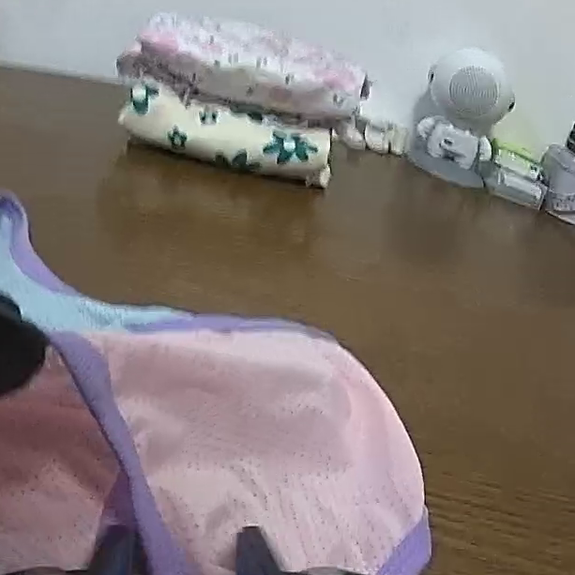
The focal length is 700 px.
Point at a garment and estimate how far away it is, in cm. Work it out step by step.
Position in the image: (240, 142)
Edge pixels: (124, 106), (328, 163)
Span in the image = sqrt((328 - 124)**2 + (163 - 106)**2) = 212 px
Actual span ~ 14.9 cm
Depth = focal length * actual span / span in the image = 700 * 14.9 / 212 = 49.2 cm
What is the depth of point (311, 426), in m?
0.205
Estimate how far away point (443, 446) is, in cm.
25.3
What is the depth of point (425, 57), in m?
0.635
